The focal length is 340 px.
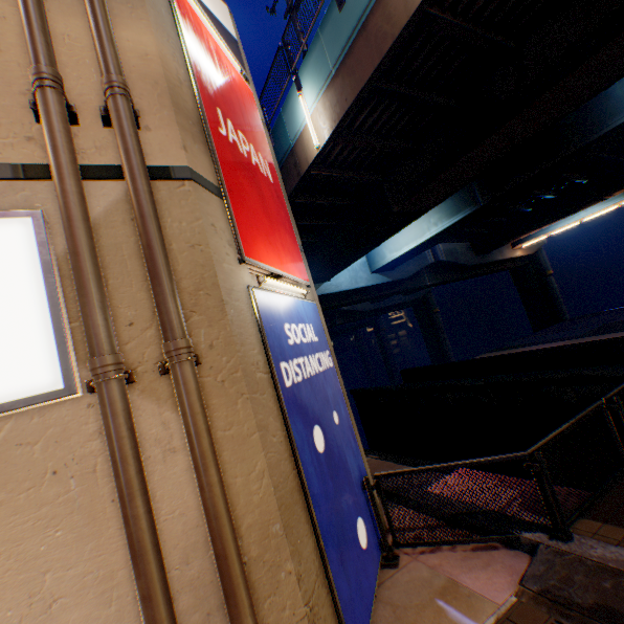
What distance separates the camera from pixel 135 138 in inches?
121

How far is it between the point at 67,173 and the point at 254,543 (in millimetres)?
3556

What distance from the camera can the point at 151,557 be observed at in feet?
7.72

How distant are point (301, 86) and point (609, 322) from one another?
24234 millimetres

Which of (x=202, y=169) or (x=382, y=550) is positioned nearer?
(x=202, y=169)

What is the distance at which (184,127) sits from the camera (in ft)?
12.6

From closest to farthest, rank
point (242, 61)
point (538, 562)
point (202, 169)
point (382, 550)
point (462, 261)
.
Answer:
point (202, 169), point (538, 562), point (382, 550), point (242, 61), point (462, 261)

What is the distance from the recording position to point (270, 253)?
4.99 meters

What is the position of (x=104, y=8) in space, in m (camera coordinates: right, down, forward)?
(-2.03, -2.95, 3.26)

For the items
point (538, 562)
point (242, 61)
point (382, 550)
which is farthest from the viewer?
point (242, 61)

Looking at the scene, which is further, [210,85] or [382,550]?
[382,550]

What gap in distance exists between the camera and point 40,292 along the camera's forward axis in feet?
8.43

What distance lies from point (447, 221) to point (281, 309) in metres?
14.9

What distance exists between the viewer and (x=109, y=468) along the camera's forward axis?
267cm

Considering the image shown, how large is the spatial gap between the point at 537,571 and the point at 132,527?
4830mm

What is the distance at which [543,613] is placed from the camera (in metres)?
3.79

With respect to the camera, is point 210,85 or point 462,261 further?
point 462,261

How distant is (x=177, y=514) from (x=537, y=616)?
4.16 metres

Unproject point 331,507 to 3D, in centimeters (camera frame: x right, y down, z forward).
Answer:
(24, 242, 414)

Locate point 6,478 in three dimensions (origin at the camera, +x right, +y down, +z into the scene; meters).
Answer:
(-2.20, 1.21, 2.40)

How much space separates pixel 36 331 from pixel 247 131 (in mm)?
4812

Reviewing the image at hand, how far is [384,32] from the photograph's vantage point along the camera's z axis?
726cm

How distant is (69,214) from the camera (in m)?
2.67
